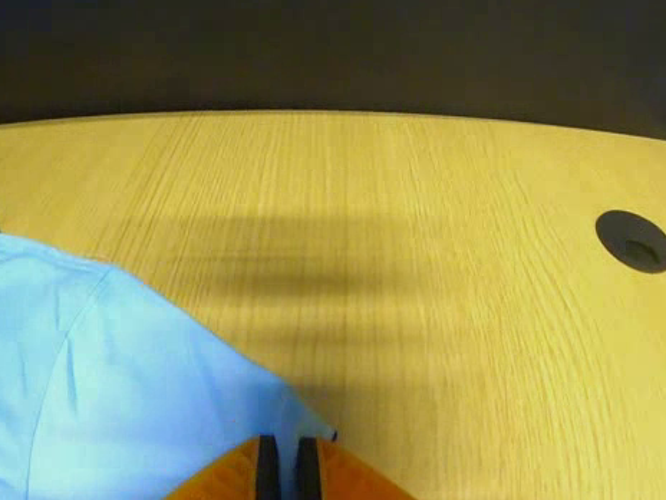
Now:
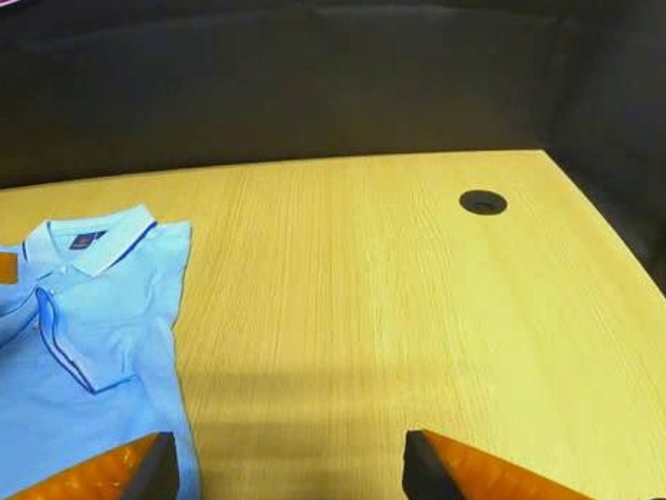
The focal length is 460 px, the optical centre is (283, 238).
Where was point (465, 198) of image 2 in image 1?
[606, 228]
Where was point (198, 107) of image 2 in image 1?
[97, 1]
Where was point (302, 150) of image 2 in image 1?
[293, 93]
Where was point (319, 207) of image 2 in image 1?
[318, 223]
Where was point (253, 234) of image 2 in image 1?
[164, 284]
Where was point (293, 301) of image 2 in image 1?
out of view
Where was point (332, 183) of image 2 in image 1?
[347, 165]
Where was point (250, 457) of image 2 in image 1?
out of view
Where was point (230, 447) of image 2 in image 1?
out of view
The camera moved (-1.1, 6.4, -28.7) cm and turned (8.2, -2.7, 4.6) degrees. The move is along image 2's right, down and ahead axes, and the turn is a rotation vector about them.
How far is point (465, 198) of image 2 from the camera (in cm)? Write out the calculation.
Match in image 1: (606, 228)
Lens distortion: too large to triangulate
Estimated depth ≈ 50.4 cm
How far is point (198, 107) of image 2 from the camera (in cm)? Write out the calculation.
Match in image 1: (97, 1)
Lens distortion: too large to triangulate
Estimated depth ≈ 55.2 cm
